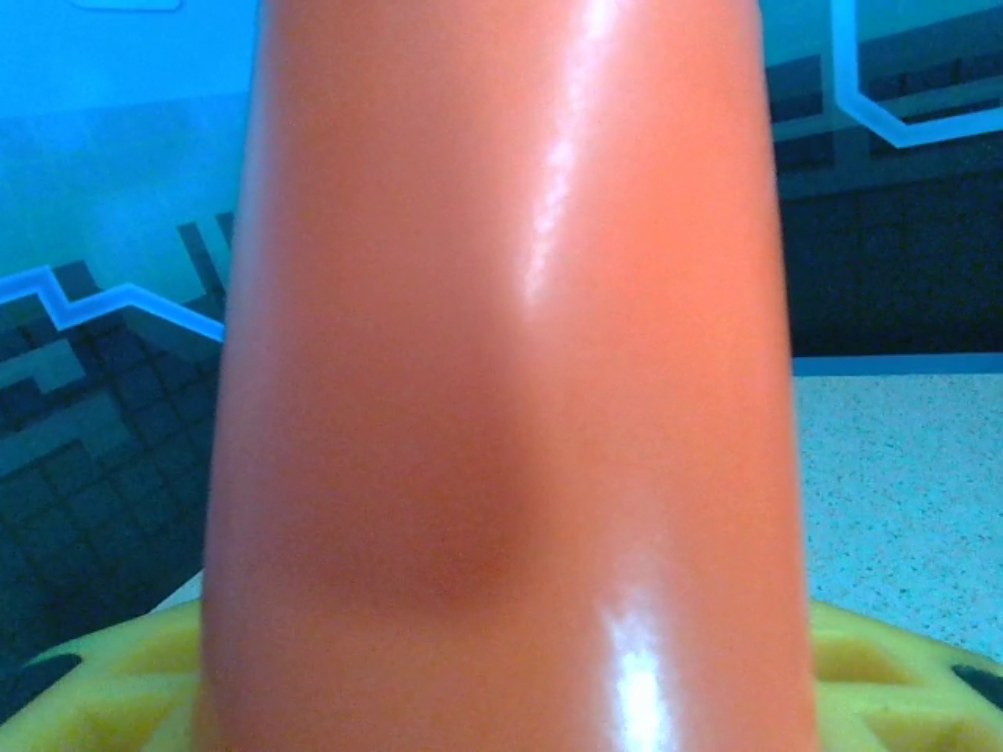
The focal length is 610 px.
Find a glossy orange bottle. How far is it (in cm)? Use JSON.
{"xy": [506, 524], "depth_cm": 4.4}
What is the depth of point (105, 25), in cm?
50.8
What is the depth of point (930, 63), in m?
0.509
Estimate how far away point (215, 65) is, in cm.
59.1
